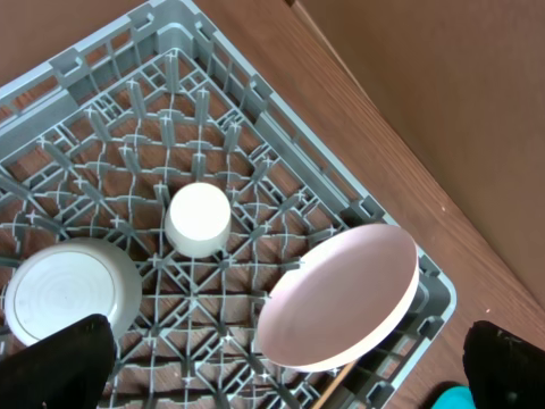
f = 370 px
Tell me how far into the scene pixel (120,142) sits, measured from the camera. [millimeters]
459 mm
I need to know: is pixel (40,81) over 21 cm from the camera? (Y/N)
Y
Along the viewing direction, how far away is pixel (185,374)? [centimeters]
41.8 cm
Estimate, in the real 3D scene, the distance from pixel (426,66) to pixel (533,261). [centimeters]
32.5 cm
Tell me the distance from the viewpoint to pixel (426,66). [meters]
0.469 m
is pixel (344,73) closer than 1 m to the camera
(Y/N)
Y
